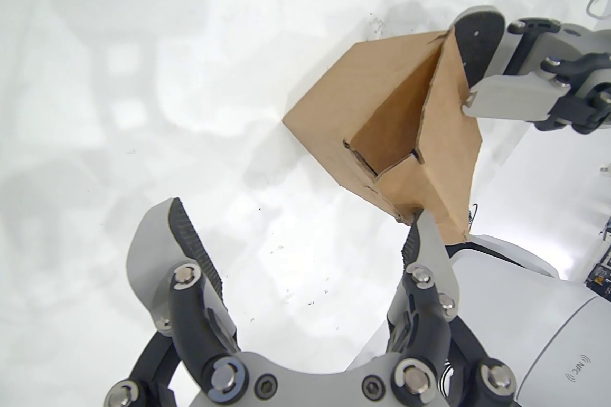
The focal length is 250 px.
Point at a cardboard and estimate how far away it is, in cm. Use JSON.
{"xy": [383, 120], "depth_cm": 11.7}
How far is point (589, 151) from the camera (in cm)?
264.3
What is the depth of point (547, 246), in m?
3.18
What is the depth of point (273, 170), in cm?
19.3
